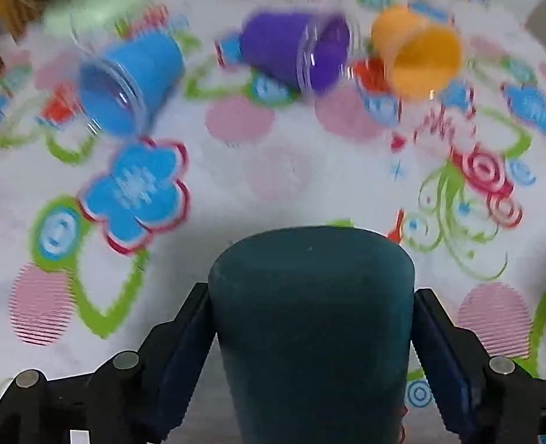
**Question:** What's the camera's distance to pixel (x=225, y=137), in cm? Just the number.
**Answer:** 26.3

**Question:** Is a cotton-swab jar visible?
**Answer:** No

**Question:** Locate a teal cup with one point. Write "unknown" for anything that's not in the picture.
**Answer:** (x=312, y=351)

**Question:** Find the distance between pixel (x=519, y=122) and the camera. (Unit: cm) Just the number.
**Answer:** 26.9

